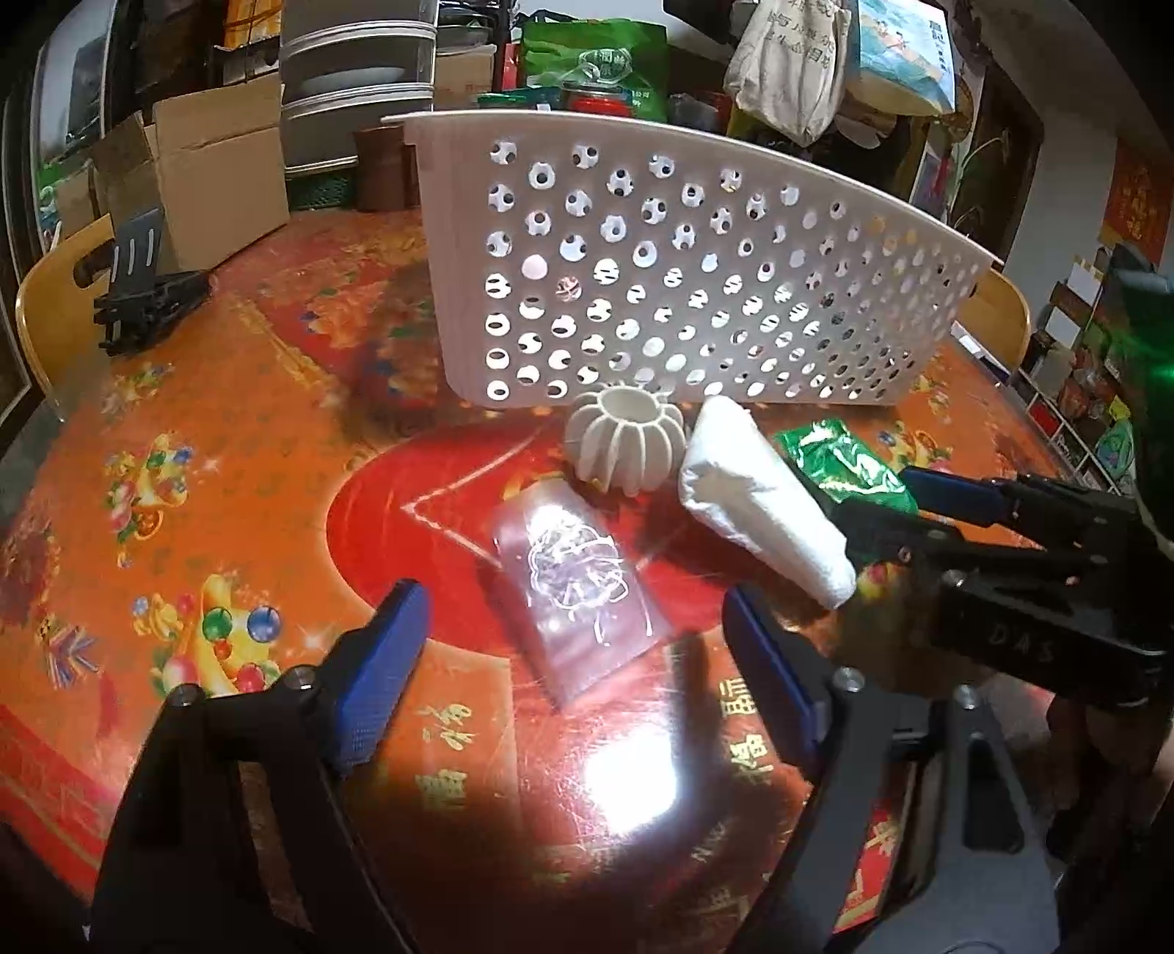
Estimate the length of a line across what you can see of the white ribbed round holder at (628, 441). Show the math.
Real span ≈ 3.8 cm
Opposite edges: (614, 489), (637, 386)
Apparent span = √((637 − 614)² + (489 − 386)²) = 106 px
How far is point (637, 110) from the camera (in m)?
0.868
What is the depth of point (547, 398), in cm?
18.1
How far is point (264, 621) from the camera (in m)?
0.116
